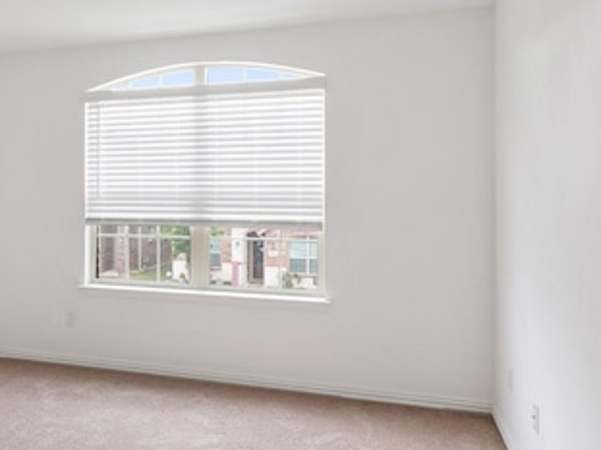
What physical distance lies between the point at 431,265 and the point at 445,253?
11 centimetres

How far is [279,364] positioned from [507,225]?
1.71 metres

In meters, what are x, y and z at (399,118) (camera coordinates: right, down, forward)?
(0.61, -0.69, 3.70)

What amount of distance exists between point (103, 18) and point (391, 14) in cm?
185

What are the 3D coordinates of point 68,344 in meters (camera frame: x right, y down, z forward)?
(-1.82, 0.94, 4.19)

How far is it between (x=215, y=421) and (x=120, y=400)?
697mm

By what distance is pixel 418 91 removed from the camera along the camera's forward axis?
144 inches

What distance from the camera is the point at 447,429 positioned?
11.2 ft

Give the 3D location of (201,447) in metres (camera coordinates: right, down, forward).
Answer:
(-0.54, 1.17, 2.98)

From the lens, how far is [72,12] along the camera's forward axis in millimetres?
3251

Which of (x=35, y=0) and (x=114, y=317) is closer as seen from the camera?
(x=35, y=0)

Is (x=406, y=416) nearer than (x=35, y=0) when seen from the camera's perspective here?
No

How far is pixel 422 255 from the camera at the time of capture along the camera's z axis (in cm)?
373

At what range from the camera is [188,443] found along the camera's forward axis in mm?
3021

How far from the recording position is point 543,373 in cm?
250

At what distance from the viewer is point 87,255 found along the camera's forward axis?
4185mm

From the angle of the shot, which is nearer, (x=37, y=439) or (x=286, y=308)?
(x=37, y=439)

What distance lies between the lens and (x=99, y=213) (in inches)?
164

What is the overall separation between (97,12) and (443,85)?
87.3 inches

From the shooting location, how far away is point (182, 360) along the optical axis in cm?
404

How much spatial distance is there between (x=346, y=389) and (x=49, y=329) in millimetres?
2305
